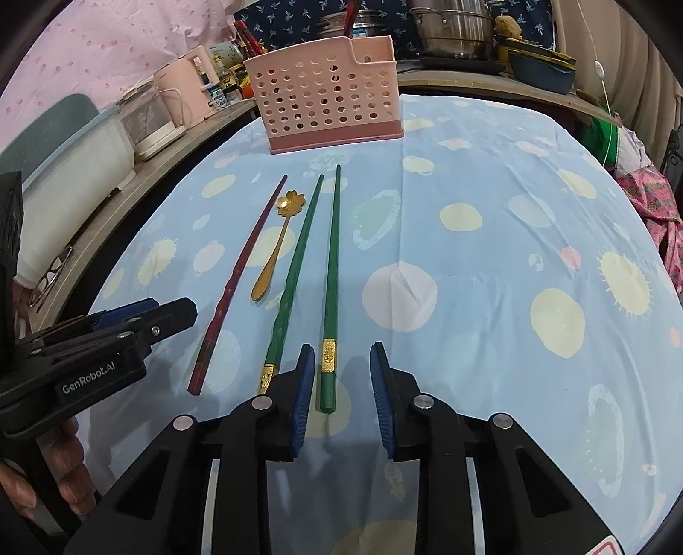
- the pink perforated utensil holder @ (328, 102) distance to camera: 0.265 m
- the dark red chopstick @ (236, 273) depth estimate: 0.197 m
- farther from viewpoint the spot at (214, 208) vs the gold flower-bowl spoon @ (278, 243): the spot at (214, 208)
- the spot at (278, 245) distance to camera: 0.208 m
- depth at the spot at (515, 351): 0.120 m
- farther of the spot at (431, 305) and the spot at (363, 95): the spot at (363, 95)
